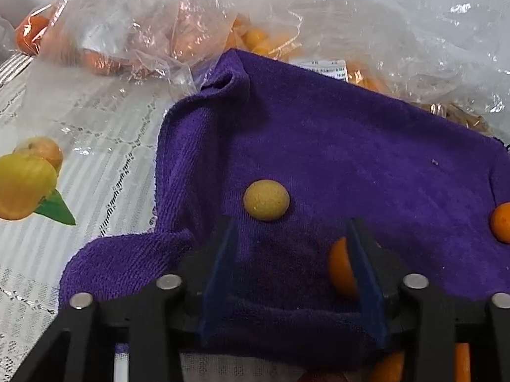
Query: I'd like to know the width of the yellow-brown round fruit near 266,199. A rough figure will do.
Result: 1 inch wide.
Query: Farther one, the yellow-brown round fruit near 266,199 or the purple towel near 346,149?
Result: The purple towel is the farther one.
